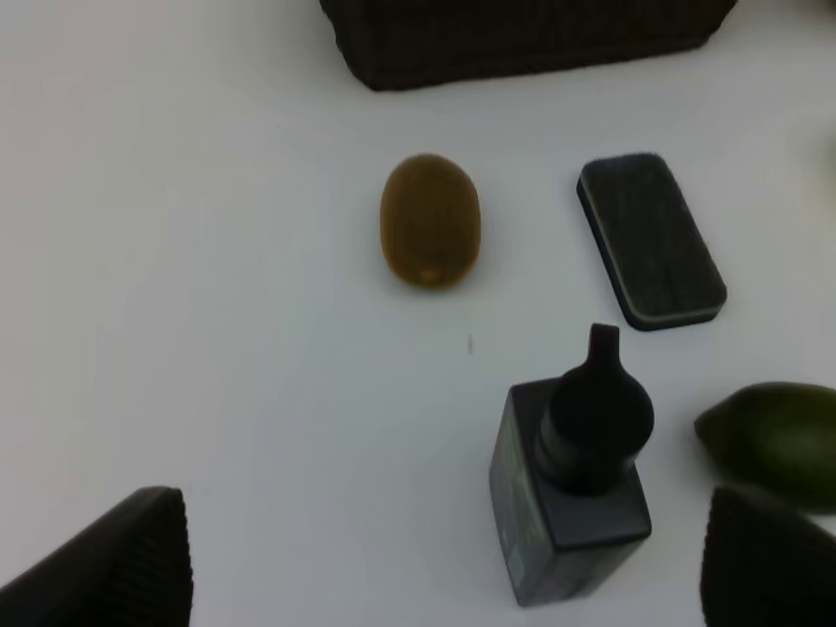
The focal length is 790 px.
Q1. If this photo were rotated 90 degrees counterclockwise, would the kiwi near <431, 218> be above or below the whole avocado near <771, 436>?
(A) above
(B) below
A1. B

Q2. Which of the whole avocado or the kiwi does not have the other one to its right, from the camera's view?
(A) the kiwi
(B) the whole avocado
A2. B

Q3. Which way should the basketed black eraser block near <666, 280> be pushed to move it toward the nearest side edge of the photo, right or left?
(A) right
(B) left
A3. A

